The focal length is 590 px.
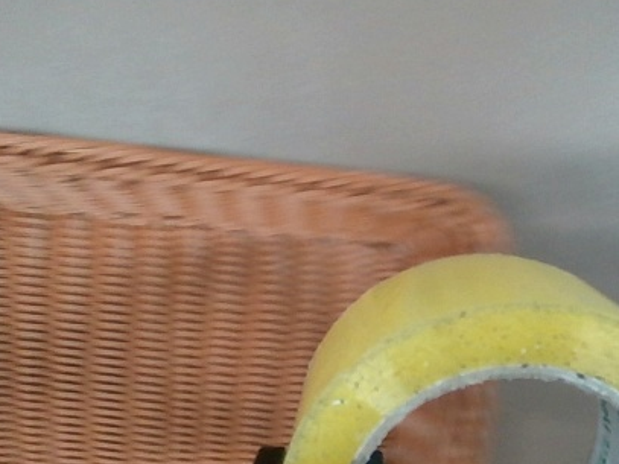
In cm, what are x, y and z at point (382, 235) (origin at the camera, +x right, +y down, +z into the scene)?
(3.8, 0.2, 30.1)

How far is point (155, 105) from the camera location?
317 mm

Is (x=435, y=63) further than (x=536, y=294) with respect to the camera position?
Yes

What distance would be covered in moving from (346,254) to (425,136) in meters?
0.075

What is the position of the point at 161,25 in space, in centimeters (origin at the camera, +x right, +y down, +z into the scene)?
(-7.4, -10.4, 31.2)

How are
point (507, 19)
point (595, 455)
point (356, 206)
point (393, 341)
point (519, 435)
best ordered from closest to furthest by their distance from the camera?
point (393, 341) < point (595, 455) < point (356, 206) < point (507, 19) < point (519, 435)

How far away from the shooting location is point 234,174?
0.261 meters

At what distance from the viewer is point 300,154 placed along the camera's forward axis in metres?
0.315

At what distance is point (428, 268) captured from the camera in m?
0.161

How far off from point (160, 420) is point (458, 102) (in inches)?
9.46

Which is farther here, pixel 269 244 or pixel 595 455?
pixel 269 244

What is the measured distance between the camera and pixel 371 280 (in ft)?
1.038

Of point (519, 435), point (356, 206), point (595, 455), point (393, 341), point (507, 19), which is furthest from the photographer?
point (519, 435)

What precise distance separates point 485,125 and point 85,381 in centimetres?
26.1

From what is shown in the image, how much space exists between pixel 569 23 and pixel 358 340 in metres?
0.242

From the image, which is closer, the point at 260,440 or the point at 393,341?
the point at 393,341

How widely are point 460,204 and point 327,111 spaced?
0.316 feet

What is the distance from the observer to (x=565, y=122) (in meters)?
0.306

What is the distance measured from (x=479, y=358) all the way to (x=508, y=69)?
223 mm

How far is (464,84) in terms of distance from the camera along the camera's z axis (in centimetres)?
30.7

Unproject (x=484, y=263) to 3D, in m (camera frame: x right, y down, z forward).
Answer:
(0.046, 0.008, 0.153)

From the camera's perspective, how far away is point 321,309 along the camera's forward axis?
32.0cm

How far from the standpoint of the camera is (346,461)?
130 mm
